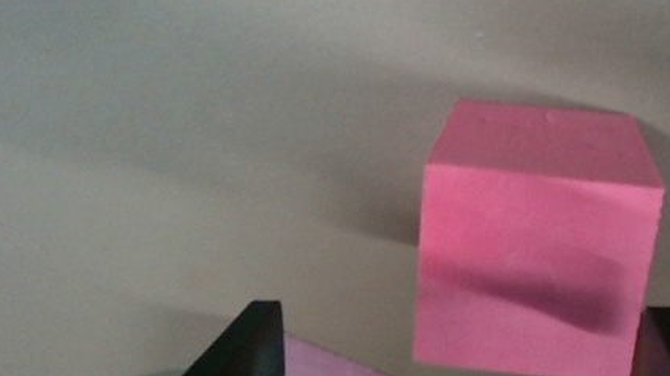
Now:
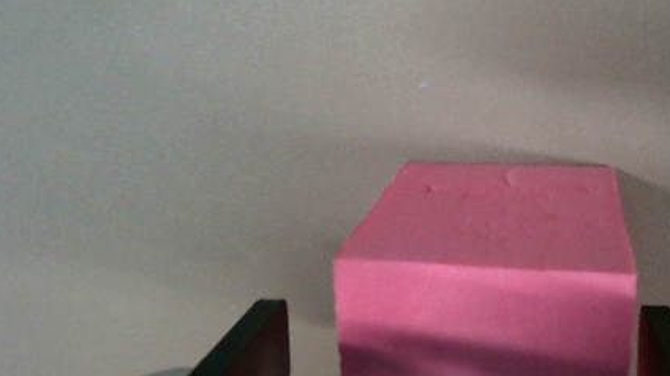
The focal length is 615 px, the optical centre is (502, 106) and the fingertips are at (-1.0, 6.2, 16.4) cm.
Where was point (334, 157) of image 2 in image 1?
[393, 90]
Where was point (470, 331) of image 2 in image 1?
[529, 225]
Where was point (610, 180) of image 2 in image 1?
[632, 125]
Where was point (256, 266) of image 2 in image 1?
[316, 180]
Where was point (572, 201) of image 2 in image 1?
[604, 137]
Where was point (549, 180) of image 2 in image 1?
[582, 121]
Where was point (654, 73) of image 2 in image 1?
out of view
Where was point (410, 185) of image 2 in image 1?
[467, 116]
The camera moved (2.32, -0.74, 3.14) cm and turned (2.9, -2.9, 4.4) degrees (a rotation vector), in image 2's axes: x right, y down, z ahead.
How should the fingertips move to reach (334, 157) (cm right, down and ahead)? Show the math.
Same point in image 1: (393, 90)
Lens distortion: small
With the camera's turn undone = (393, 90) rotated by (-2.9, 2.9, -4.4) degrees = (425, 128)
Shift in x = 425 − 334 = 91 px
Pixels from centre = 425 − 502 = -77 px
Depth = (focal length × move right − pixels from centre × move ahead) ÷ shift = (615 × 2.32 − (-77) × 3.14) ÷ 91 = (1426.8 − (-241.78)) ÷ 91 = 1668.58 ÷ 91 = 18.3 cm
Right of the camera = (x − centre x) × depth ÷ focal length = (334 − 502) × 18.3 ÷ 615 = -5.0 cm
Down from the camera = (y − centre y) × depth ÷ focal length = (157 − 106) × 18.3 ÷ 615 = 1.5 cm
Offset = (right, down, depth) − fingertips = (-5.0, 1.5, 18.3) − (-1.0, 6.2, 16.4) = (-4.0, -4.7, 1.9) cm
Between the fingers? no
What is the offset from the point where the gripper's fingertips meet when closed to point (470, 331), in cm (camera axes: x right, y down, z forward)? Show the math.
Same point in image 1: (529, 225)
Lens distortion: small
With the camera's turn undone = (529, 225) rotated by (-2.9, 2.9, -4.4) degrees = (571, 254)
Shift in x = 571 − 470 = 101 px
Pixels from centre = 571 − 502 = 69 px
Depth = (focal length × move right − pixels from centre × move ahead) ÷ shift = (615 × 2.32 − 69 × 3.14) ÷ 101 = (1426.8 − 216.66) ÷ 101 = 1210.14 ÷ 101 = 12.0 cm
Right of the camera = (x − centre x) × depth ÷ focal length = (470 − 502) × 12.0 ÷ 615 = -0.6 cm
Down from the camera = (y − centre y) × depth ÷ focal length = (331 − 106) × 12.0 ÷ 615 = 4.4 cm
Offset = (right, down, depth) − fingertips = (-0.6, 4.4, 12.0) − (-1.0, 6.2, 16.4) = (0.4, -1.8, -4.4) cm
Between the fingers? no
